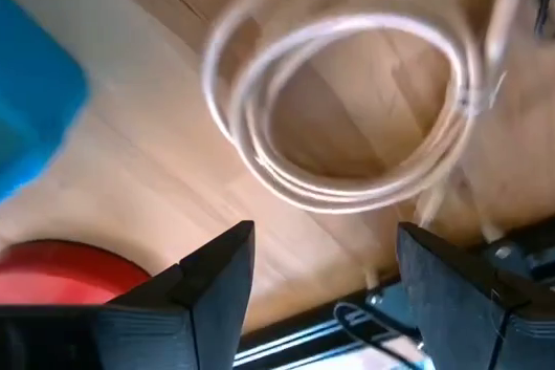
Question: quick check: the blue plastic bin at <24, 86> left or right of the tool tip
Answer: left

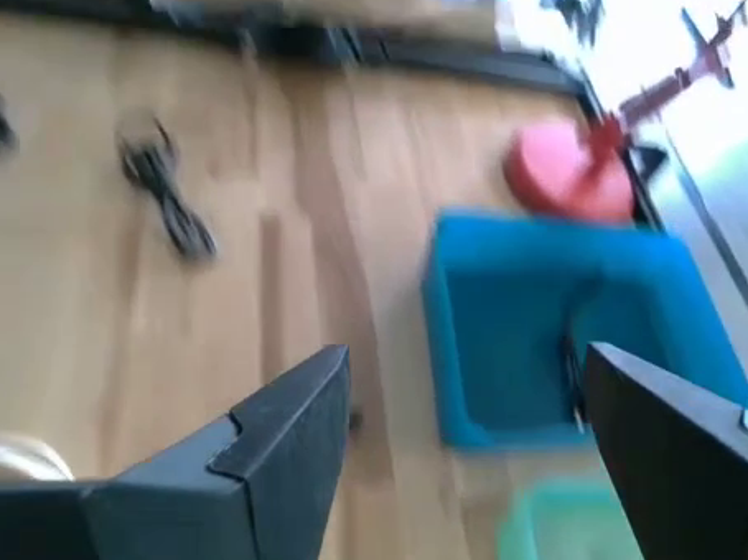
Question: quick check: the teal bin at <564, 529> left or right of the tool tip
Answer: right

